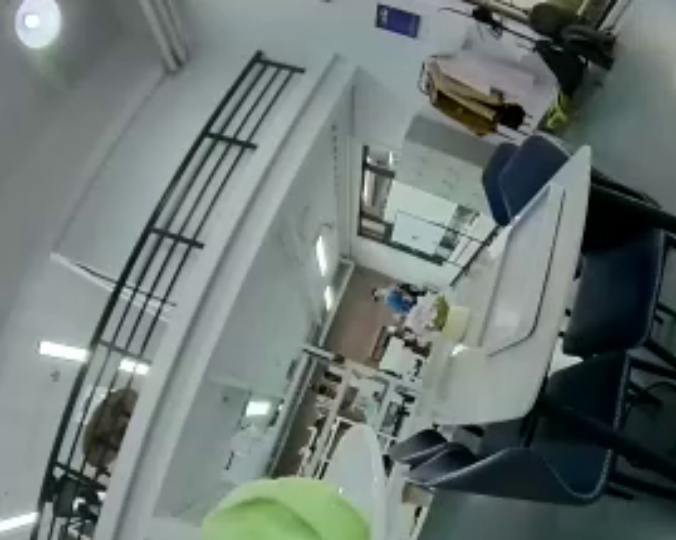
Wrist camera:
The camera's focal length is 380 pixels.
between the spot at column 38, row 418 and the spot at column 652, row 109 which is further from camera
=> spot at column 38, row 418
Please compare the spot at column 136, row 48 and the spot at column 129, row 272 and say which is nearer to the camera.
=> spot at column 129, row 272
Find which of the spot at column 348, row 262 and the spot at column 33, row 440 lies farther from the camera.
=> spot at column 348, row 262
what depth is the spot at column 488, row 86 at
(Unit: feet) Digits only.
=> 12.0
How far do you reckon the spot at column 33, row 440 is from the spot at column 348, row 262? (Unit: feet) Digits only.
=> 17.0
